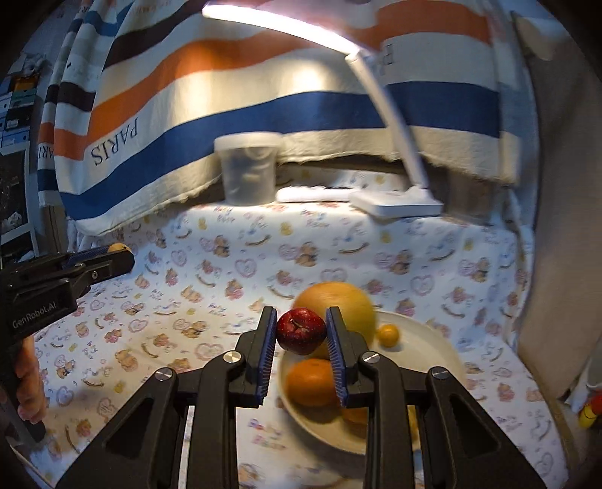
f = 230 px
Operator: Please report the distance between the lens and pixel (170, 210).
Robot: About 33.6cm from the camera.
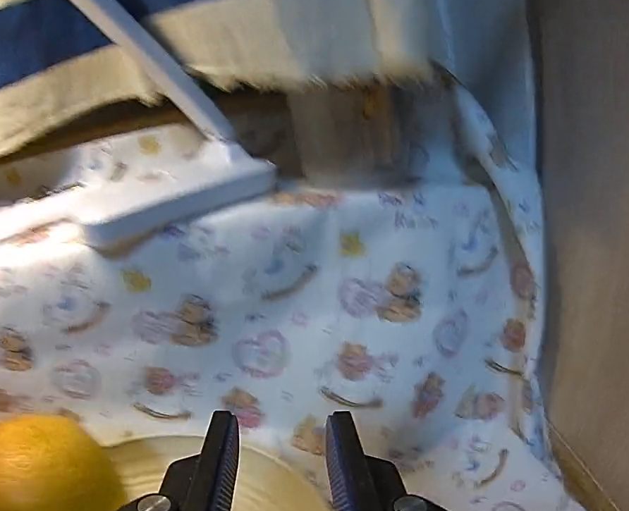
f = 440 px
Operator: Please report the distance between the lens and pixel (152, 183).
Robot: About 25.0cm from the camera.
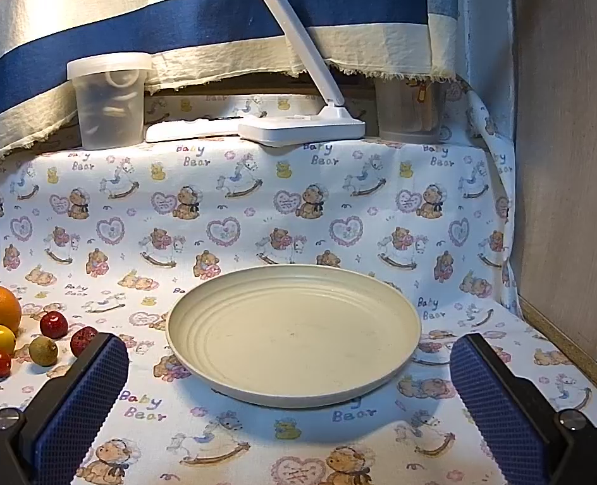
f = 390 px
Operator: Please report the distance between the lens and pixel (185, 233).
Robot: About 40.9cm from the camera.
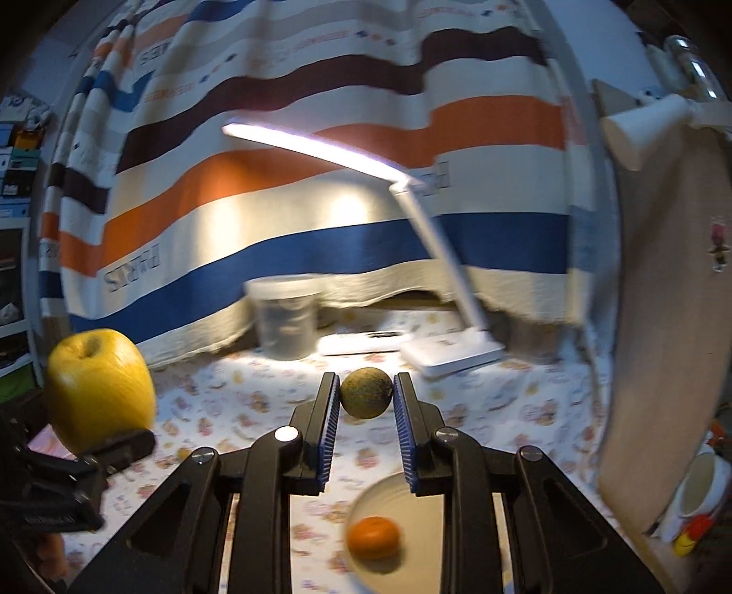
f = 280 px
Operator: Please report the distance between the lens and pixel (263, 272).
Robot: About 39.4cm from the camera.
